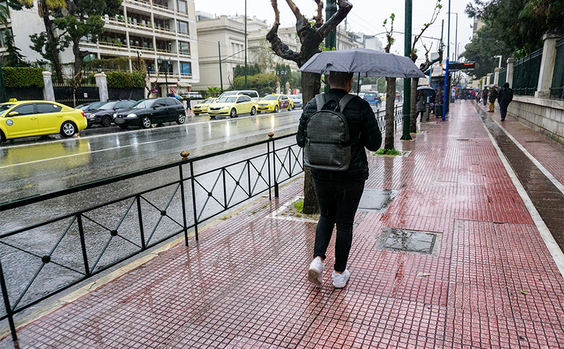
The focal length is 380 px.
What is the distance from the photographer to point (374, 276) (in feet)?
12.4

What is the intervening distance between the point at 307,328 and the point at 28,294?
9.37 ft

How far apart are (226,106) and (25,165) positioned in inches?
712

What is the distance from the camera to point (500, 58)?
34250mm

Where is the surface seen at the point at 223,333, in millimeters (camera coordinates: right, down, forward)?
(-453, 1228, 2961)

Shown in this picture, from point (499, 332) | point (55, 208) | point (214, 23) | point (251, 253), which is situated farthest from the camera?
point (214, 23)

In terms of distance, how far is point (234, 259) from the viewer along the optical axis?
4309mm

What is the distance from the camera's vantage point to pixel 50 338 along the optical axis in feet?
9.85

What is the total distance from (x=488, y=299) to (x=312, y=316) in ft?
5.03

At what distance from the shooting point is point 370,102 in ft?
125

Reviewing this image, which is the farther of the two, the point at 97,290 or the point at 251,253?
the point at 251,253

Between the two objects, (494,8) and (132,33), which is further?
(132,33)

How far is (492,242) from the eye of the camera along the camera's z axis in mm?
4477

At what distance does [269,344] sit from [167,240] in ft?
9.20

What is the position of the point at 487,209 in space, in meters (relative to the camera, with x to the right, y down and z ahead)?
(3.05, 0.52, 5.71)

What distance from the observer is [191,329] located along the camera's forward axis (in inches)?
119

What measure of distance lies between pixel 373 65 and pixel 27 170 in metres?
9.61

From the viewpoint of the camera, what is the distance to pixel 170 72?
51.6 metres

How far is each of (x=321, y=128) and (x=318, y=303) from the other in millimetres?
1514

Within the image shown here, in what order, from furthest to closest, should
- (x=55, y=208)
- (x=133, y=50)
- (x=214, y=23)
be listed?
(x=214, y=23)
(x=133, y=50)
(x=55, y=208)

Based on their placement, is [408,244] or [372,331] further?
[408,244]

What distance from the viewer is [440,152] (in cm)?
1083

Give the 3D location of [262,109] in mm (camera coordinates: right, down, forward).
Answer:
(-1700, -5601, 33000)
